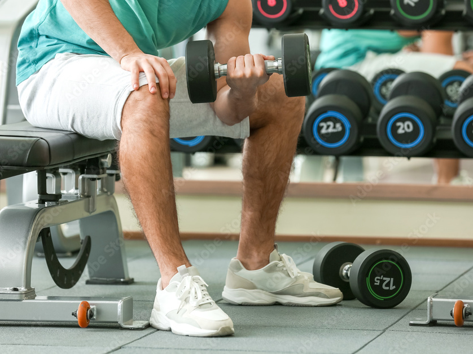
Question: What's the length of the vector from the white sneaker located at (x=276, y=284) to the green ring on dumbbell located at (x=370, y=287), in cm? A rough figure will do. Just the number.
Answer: 25

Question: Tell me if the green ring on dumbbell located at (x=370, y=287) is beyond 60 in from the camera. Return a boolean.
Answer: True

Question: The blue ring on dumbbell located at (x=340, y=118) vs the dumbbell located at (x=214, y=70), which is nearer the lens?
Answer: dumbbell

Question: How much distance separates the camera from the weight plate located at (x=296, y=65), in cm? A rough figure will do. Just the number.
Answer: 249

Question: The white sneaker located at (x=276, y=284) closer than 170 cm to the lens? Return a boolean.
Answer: False

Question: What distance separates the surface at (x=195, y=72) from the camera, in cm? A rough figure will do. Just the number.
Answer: 247

